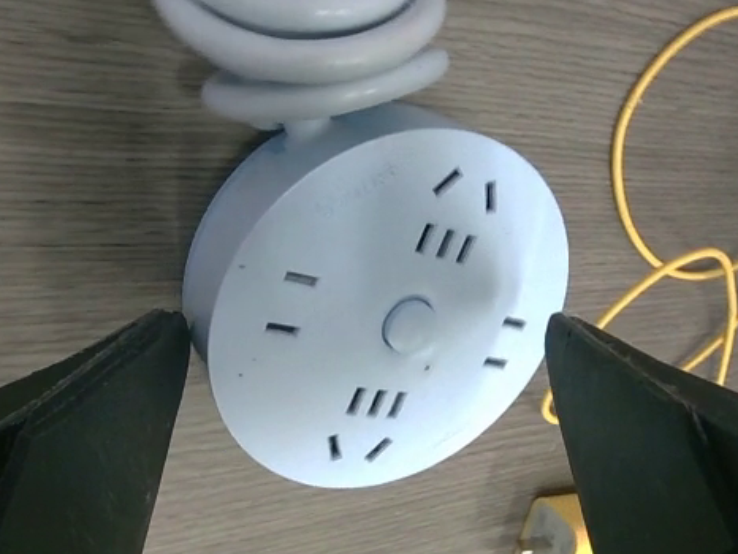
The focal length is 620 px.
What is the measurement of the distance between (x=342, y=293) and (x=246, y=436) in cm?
4.0

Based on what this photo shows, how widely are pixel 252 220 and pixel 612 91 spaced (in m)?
0.13

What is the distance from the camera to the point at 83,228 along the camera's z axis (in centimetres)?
14.4

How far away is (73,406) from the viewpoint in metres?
0.09

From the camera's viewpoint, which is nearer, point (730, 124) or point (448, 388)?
point (448, 388)

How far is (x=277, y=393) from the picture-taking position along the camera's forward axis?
145mm

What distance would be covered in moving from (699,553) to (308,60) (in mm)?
91

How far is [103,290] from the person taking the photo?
15.1cm

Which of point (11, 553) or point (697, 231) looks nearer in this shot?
point (11, 553)

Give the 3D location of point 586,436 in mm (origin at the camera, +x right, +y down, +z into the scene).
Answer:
(42, 31, 121)

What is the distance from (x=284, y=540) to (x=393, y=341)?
0.09 metres

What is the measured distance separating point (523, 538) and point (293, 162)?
0.19m

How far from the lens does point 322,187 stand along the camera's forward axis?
0.13 metres

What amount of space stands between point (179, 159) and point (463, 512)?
6.60 inches

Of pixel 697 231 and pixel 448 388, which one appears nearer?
pixel 448 388

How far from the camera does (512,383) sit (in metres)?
0.18

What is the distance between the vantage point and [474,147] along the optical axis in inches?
5.63

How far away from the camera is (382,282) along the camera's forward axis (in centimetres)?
14.5

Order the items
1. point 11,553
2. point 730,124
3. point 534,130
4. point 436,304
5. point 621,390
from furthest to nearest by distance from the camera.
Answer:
point 730,124
point 534,130
point 436,304
point 621,390
point 11,553

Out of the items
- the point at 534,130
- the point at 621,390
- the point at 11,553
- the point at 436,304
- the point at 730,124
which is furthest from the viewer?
the point at 730,124

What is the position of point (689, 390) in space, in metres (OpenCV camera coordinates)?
(0.049, 0.017, 0.094)

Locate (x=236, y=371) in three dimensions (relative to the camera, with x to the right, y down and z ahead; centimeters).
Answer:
(-2.9, 2.1, 13.9)

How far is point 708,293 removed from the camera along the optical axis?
0.827 feet
